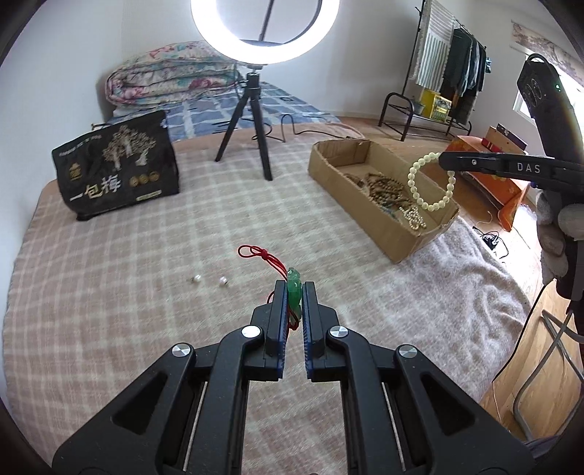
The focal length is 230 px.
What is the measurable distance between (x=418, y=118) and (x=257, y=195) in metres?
2.534

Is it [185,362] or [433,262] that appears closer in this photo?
[185,362]

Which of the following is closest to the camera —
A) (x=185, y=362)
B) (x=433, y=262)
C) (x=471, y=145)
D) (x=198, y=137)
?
(x=185, y=362)

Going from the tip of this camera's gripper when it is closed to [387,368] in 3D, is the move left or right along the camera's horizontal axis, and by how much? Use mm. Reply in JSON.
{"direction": "right", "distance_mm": 33}

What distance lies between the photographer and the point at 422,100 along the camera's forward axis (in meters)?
1.674

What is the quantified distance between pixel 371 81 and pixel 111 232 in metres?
2.284

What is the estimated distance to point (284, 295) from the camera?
0.350 feet

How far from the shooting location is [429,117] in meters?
1.710

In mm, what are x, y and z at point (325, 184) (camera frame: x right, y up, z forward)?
(58, 82, 395)

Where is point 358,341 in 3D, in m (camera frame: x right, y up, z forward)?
(0.024, -0.041, 0.073)

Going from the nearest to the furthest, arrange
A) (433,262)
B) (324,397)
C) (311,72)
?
(324,397) → (433,262) → (311,72)

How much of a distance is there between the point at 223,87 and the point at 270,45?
2.818 ft

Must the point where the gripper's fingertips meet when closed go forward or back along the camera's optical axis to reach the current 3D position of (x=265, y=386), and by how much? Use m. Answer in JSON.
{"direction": "forward", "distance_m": 0.048}

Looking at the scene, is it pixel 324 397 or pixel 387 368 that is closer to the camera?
pixel 387 368

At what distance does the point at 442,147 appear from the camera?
6.092ft

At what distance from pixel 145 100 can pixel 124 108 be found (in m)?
0.117

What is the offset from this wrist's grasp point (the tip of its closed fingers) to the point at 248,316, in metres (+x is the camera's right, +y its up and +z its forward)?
(-0.048, -0.058, 0.098)

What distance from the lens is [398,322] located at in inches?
9.35

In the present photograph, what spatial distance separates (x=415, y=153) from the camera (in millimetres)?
1533

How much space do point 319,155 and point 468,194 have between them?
146.1 centimetres

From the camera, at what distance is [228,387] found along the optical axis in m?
0.053

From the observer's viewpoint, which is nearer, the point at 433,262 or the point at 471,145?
the point at 433,262

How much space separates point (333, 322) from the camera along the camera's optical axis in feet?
0.290

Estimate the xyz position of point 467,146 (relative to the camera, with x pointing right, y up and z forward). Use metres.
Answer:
(1.293, 0.624, 1.203)

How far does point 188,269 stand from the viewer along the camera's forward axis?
0.259 meters

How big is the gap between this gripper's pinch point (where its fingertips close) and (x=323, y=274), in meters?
0.154

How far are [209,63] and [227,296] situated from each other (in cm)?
110.6
